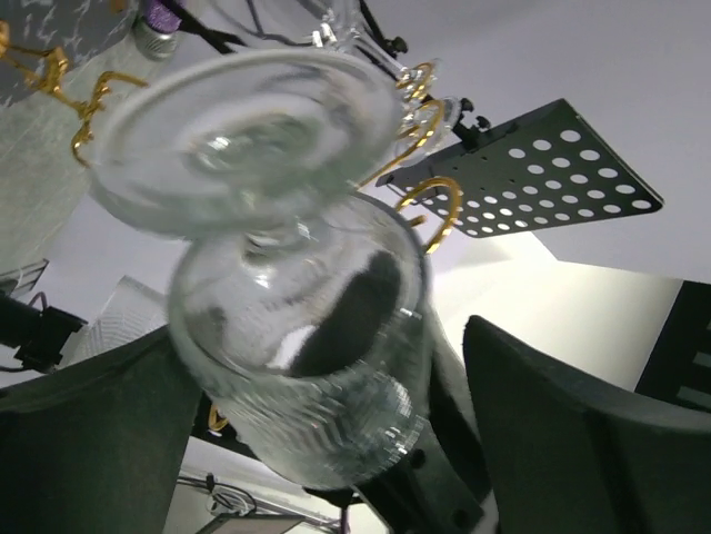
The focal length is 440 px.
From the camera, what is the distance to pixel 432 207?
88.0 centimetres

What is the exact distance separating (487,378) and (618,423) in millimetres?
60

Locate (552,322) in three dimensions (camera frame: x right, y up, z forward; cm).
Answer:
(67.0, -17.6, 146.0)

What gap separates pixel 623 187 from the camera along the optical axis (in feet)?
1.97

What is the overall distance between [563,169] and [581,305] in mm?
1059

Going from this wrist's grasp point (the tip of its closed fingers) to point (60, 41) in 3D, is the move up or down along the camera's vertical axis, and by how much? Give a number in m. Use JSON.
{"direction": "up", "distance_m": 0.191}

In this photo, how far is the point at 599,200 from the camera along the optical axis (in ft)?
2.14

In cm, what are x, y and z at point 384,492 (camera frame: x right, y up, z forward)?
(1.3, -9.7, 18.8)

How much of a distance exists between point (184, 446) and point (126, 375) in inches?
1.75

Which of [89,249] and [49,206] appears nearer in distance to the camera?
[49,206]

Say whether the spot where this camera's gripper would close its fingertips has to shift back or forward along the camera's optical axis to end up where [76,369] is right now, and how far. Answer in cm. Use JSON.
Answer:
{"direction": "back", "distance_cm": 5.8}

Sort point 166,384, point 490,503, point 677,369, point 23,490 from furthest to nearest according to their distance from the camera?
point 677,369 → point 490,503 → point 166,384 → point 23,490

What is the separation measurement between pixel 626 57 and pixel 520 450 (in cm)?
75.8

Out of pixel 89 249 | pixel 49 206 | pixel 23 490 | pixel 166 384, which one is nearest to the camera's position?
pixel 23 490

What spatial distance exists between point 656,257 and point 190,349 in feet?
4.24

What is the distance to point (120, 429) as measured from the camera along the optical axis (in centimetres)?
9.1

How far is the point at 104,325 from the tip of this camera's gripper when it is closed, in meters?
0.23

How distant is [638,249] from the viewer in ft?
3.66

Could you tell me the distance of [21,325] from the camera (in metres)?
0.61

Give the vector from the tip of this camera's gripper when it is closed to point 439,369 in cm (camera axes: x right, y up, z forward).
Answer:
(3.9, -2.1, 2.0)

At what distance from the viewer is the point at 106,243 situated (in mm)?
901

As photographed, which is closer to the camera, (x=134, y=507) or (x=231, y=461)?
(x=134, y=507)

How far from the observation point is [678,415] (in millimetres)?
67

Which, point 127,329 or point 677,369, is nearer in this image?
point 127,329

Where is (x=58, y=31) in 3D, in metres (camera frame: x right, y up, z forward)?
(-0.218, 0.175, 0.317)

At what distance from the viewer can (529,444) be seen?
0.301 feet

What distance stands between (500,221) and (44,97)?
28.41 inches
